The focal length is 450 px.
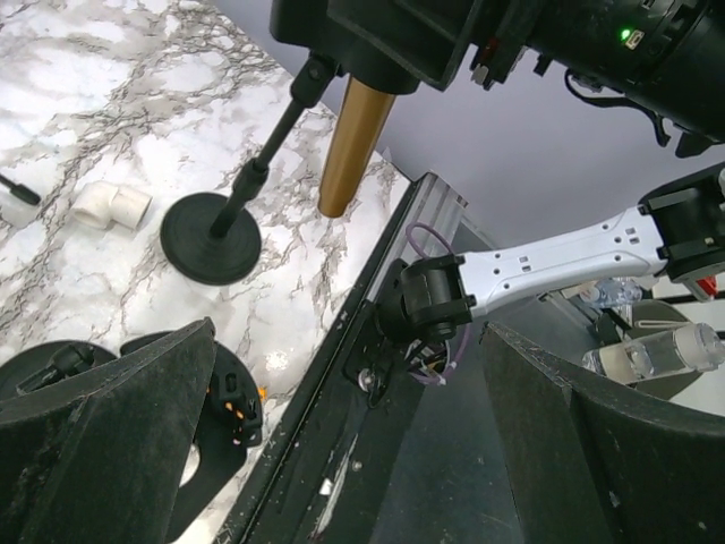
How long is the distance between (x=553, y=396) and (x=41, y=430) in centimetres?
9.5

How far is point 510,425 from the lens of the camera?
0.120 m

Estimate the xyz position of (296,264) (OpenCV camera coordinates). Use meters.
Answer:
(-0.086, -0.016, 0.551)

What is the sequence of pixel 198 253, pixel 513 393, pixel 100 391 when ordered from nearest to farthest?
1. pixel 100 391
2. pixel 513 393
3. pixel 198 253

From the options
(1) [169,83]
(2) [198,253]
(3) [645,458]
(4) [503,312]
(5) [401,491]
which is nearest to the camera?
(3) [645,458]

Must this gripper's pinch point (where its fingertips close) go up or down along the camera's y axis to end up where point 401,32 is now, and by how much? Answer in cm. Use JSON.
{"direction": "up", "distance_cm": 14.7}

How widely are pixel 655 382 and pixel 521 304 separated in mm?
283

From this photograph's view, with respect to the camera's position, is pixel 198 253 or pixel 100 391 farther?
pixel 198 253

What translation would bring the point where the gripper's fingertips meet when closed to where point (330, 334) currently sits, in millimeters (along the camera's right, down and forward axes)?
(-37, 51, 392)

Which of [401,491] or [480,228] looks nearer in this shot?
[401,491]

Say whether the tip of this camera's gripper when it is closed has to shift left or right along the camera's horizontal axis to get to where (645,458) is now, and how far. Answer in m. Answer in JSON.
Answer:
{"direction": "right", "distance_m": 0.046}

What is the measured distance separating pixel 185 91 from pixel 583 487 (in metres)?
0.611

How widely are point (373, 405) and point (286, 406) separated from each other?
0.111m

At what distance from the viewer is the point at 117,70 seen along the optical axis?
514 mm

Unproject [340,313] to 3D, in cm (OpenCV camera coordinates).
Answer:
(-3.2, 4.5, 56.0)

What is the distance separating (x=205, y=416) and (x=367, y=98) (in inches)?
8.45

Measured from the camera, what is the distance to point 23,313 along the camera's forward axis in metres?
0.378

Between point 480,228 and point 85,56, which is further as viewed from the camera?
point 480,228

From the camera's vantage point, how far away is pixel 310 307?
54.0 cm

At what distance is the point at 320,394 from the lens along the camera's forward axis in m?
0.505

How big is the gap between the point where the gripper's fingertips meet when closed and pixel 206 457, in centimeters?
13.9

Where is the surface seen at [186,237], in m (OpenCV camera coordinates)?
(-0.191, -0.043, 0.471)

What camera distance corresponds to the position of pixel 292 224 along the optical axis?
0.570m

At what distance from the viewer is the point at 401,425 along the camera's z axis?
21.49 inches

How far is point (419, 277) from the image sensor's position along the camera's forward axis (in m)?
0.484

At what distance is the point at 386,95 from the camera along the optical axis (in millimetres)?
276

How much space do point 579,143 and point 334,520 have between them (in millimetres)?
587
